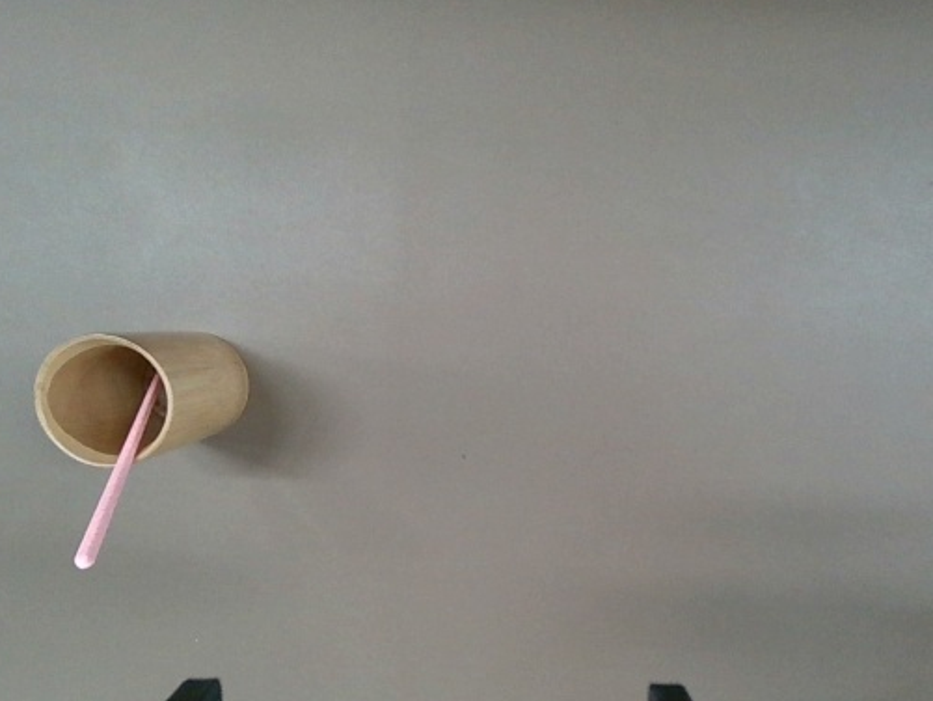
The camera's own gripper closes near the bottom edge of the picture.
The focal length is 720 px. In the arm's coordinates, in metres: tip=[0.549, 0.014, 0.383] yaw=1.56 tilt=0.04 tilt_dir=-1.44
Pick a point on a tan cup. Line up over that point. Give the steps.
Tan cup: pixel (90, 383)
Going straight down, the gripper lands at: (491, 454)
Offset right in the picture ≈ -0.259 m
Offset up in the picture ≈ 0.061 m
Picture right, in the arm's axes = (cos(yaw), sin(yaw)) = (cos(1.56), sin(1.56)) = (0.011, 1.000)
Picture up, in the arm's axes = (-sin(yaw), cos(yaw)) = (-1.000, 0.011)
Move = offset right × picture right + offset up × picture up = -0.259 × (0.011, 1.000) + 0.061 × (-1.000, 0.011) = (-0.064, -0.258) m
Target = tip + move = (0.549, 0.014) + (-0.064, -0.258) = (0.485, -0.244) m
Length of the move = √((-0.064)² + (-0.258)²) = 0.266 m
Lined up to begin with (within 0.02 m)? 0.266 ≥ 0.02, so no
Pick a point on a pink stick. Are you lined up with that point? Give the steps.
Pink stick: pixel (95, 536)
Going straight down, the gripper lands at: (491, 454)
Offset right in the picture ≈ -0.197 m
Offset up in the picture ≈ -0.012 m
Picture right, in the arm's axes = (cos(yaw), sin(yaw)) = (cos(1.56), sin(1.56)) = (0.011, 1.000)
Picture up, in the arm's axes = (-sin(yaw), cos(yaw)) = (-1.000, 0.011)
Move = offset right × picture right + offset up × picture up = -0.197 × (0.011, 1.000) + (-0.012) × (-1.000, 0.011) = (0.010, -0.197) m
Target = tip + move = (0.549, 0.014) + (0.010, -0.197) = (0.559, -0.183) m
Length of the move = √(0.010² + (-0.197)²) = 0.197 m
Lined up (within 0.02 m)? 0.197 ≥ 0.02, so no
